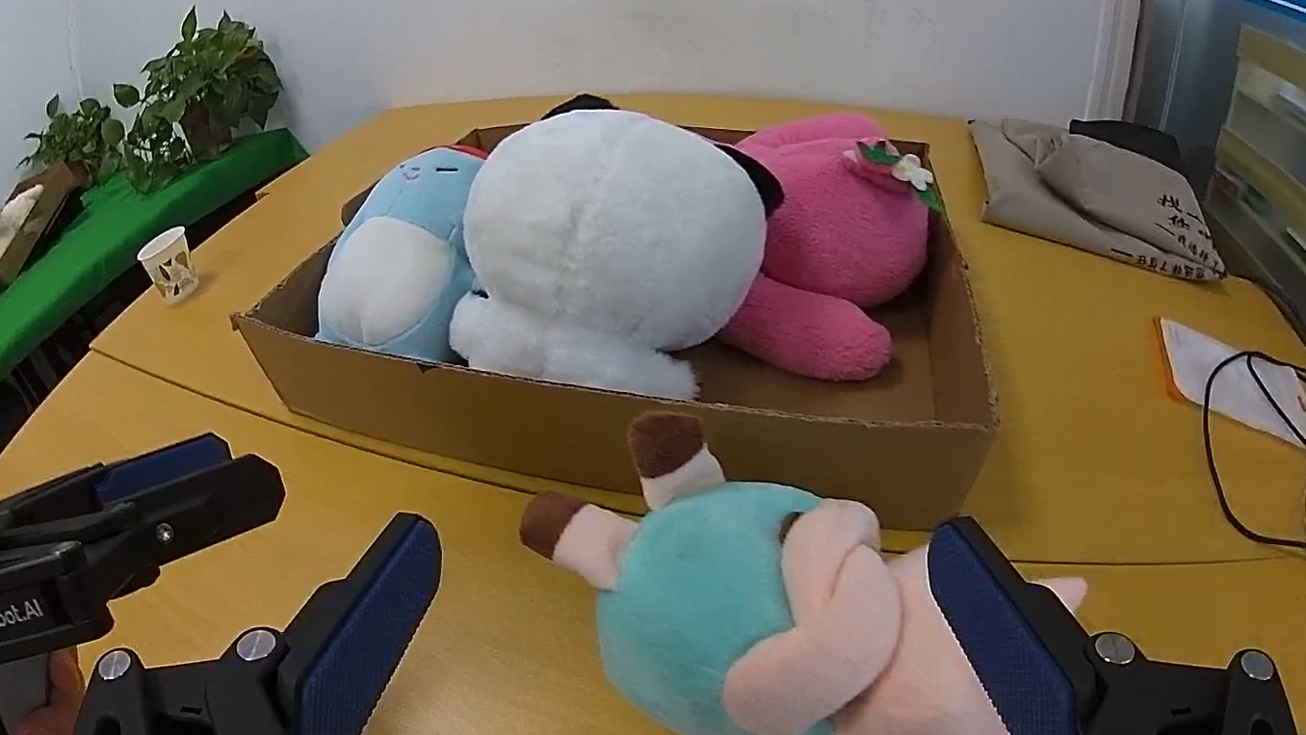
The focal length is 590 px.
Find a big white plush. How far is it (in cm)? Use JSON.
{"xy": [607, 251], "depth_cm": 25.4}
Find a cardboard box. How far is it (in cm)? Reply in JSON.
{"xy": [597, 425], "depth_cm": 26.3}
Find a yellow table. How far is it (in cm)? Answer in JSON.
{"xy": [520, 608], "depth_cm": 25.1}
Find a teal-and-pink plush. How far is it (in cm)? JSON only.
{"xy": [790, 656], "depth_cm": 14.6}
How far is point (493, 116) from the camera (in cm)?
88.6
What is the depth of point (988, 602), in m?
0.082
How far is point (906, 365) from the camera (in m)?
0.367
